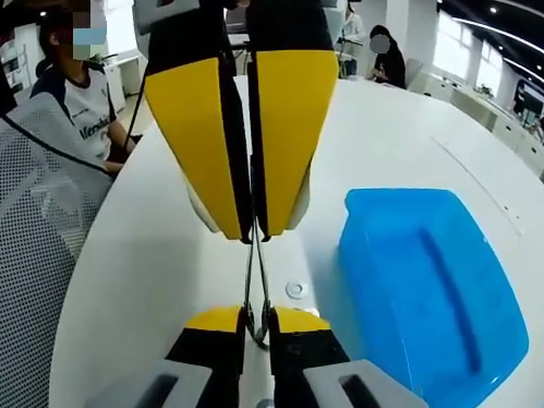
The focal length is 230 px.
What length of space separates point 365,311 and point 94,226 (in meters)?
0.255

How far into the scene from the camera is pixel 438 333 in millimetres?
121

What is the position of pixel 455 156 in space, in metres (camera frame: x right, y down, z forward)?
(0.366, -0.094, 0.345)

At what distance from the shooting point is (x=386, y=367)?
92 millimetres

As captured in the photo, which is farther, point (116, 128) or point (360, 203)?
point (116, 128)

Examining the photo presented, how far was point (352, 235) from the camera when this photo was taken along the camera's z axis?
0.509ft

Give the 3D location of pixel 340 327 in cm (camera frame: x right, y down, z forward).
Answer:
(4.8, 8.4, 13.6)

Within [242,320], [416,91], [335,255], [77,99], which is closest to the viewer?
[242,320]

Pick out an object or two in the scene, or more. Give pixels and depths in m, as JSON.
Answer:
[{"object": "container", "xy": [422, 298], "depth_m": 0.146}]

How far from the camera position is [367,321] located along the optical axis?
0.124m

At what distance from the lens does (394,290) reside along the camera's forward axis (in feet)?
0.503

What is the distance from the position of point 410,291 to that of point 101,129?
89.6 centimetres

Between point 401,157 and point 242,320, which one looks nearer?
point 242,320

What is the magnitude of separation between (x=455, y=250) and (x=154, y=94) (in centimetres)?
23.5

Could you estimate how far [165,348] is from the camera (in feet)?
0.382

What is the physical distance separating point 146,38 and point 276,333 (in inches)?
4.46

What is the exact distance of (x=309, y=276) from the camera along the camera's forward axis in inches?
6.55

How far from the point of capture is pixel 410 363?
108 mm
